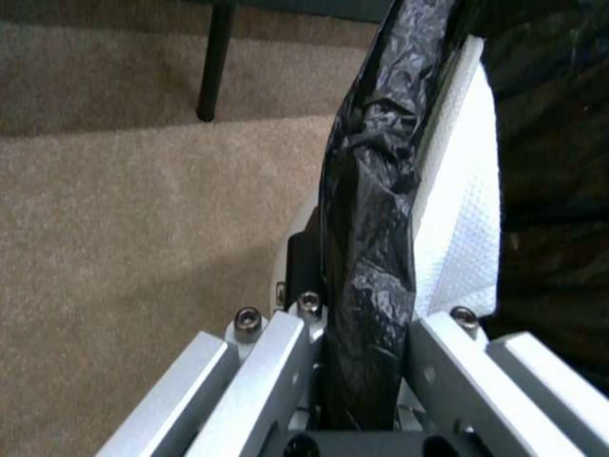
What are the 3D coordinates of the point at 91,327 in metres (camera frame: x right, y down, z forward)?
(-0.244, 0.087, 0.351)

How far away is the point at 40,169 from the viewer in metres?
0.369

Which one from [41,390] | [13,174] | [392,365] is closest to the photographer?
[392,365]

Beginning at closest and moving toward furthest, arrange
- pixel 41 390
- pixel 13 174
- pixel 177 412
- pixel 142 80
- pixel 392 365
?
pixel 177 412, pixel 392 365, pixel 41 390, pixel 13 174, pixel 142 80

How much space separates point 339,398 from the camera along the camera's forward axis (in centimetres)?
9.4

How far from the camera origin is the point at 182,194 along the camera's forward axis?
436mm

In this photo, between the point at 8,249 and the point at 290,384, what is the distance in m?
0.412

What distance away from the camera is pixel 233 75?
52.5cm

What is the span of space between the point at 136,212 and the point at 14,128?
0.154 m

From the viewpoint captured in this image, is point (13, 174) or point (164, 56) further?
point (164, 56)

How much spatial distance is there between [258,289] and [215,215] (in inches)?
4.05

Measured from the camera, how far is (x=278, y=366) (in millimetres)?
76

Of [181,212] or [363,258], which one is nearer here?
[363,258]

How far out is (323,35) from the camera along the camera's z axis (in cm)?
64.9

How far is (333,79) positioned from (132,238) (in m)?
0.440

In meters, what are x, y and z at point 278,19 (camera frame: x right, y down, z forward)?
(-0.048, -0.310, 0.607)

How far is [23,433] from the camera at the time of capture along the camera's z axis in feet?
1.004

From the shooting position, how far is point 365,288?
9.2 centimetres

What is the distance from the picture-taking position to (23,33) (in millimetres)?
399

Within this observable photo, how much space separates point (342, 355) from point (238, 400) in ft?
0.124

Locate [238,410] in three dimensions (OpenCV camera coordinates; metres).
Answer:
(-0.014, 0.029, 0.065)

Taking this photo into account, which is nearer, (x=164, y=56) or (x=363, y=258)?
(x=363, y=258)

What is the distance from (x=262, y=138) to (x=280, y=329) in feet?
1.495
